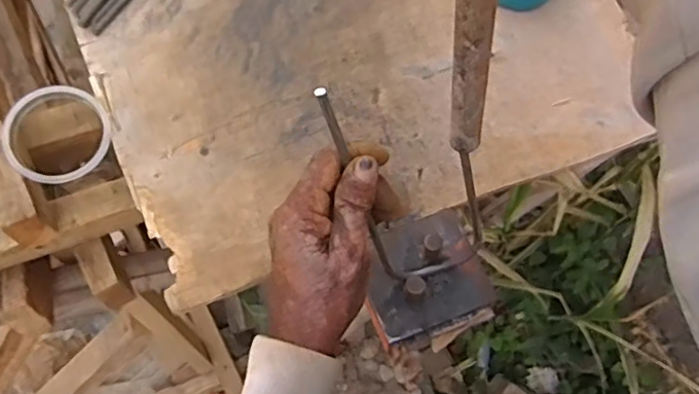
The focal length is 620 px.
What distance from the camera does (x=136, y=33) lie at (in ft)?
2.029

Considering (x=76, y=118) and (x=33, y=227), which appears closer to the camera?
(x=33, y=227)

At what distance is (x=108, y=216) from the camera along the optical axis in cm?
61.7

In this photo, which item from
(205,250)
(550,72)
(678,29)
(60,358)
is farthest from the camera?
(60,358)

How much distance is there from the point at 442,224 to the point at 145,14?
357 millimetres

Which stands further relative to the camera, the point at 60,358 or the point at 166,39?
the point at 60,358

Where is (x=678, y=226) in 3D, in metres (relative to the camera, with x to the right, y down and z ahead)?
(0.157, 0.014, 0.285)

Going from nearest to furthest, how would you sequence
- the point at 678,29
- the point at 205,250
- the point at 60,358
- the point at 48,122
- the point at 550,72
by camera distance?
the point at 678,29 → the point at 205,250 → the point at 550,72 → the point at 48,122 → the point at 60,358

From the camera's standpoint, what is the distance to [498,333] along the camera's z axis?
68.79 inches

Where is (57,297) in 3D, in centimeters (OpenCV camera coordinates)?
(-32.5, 11.4, 69.4)

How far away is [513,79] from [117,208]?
1.331 ft

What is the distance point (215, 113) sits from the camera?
579 mm

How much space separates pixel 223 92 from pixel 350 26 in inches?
5.42

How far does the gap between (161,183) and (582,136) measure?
0.378 m

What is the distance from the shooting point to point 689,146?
26.1 cm

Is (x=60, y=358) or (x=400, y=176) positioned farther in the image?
(x=60, y=358)

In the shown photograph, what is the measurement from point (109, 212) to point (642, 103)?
0.502 metres

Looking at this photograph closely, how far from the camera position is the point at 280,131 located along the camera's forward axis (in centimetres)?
56.8

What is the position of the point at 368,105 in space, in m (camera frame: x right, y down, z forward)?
(0.019, -0.084, 0.582)

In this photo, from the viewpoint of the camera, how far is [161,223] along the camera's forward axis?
1.776ft

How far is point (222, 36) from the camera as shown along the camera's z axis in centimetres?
60.7

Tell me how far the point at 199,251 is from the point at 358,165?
0.199 m

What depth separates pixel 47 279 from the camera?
2.269 feet
